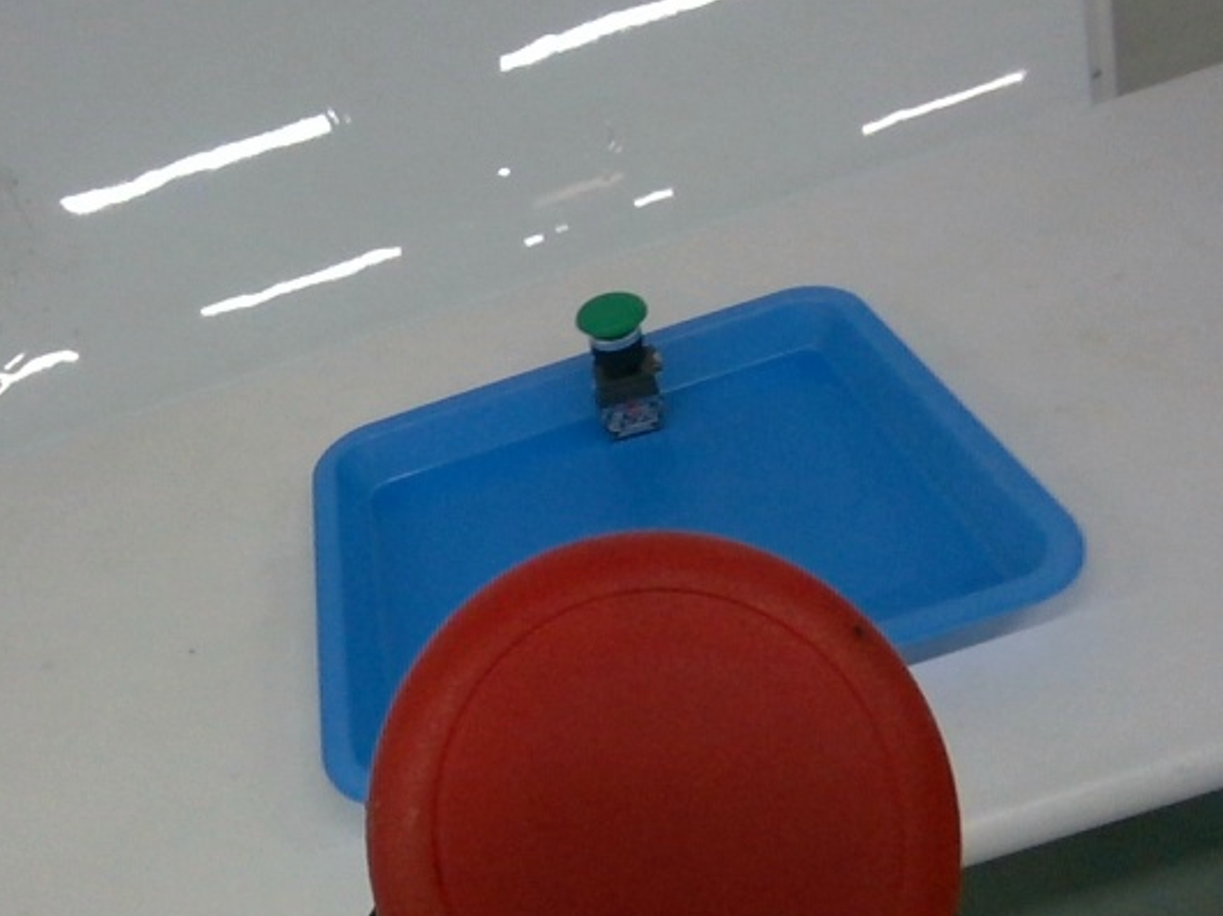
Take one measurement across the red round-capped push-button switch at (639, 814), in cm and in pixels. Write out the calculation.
Physical size ≈ 3.9 cm
Opposite edges: (368, 814), (958, 814)
Apparent size = 958 − 368 = 590 px
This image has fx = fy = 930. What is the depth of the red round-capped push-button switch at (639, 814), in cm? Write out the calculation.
Depth = focal length × physical size ÷ apparent size = 930 × 3.9 ÷ 590 = 6.1 cm
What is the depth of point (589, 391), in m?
0.541
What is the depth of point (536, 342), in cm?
62.7
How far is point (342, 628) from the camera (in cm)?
43.5
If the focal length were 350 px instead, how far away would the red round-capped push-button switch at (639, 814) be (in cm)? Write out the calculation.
Depth = focal length × physical size ÷ apparent size = 350 × 3.9 ÷ 590 = 2.3 cm
